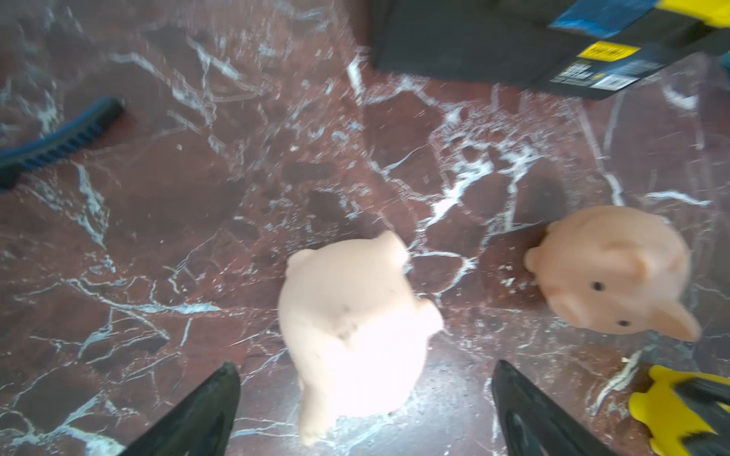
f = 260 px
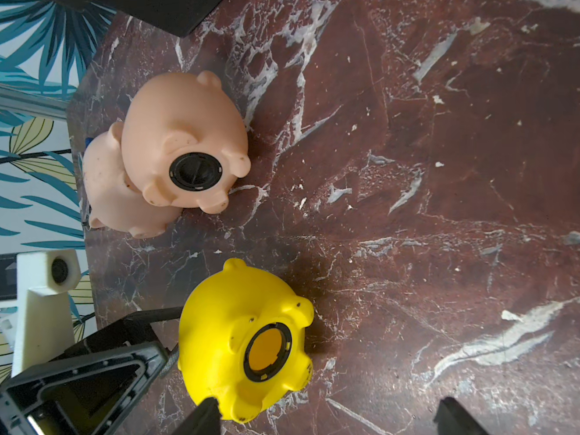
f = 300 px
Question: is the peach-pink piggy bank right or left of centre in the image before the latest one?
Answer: right

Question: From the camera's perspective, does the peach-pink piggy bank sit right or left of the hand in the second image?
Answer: left

